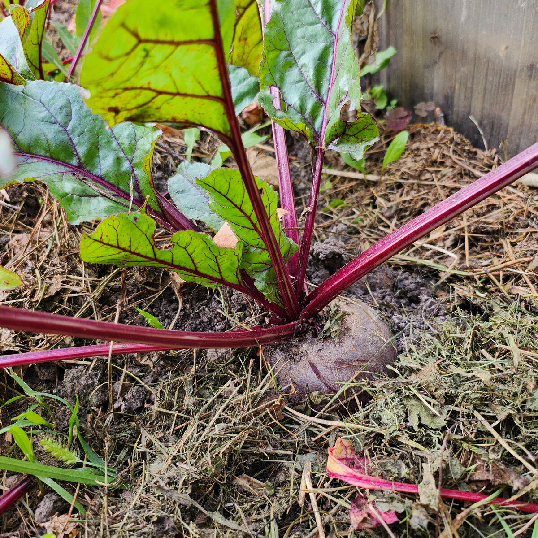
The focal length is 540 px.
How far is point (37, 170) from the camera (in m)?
0.32
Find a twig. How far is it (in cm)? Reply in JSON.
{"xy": [479, 132], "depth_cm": 46.2}
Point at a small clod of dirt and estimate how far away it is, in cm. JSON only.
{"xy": [50, 507], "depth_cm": 30.3}
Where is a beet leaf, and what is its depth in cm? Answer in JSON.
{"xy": [145, 250], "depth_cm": 29.8}
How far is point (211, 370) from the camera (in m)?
0.35
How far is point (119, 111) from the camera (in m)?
0.25
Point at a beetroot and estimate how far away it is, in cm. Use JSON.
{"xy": [334, 358], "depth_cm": 33.3}
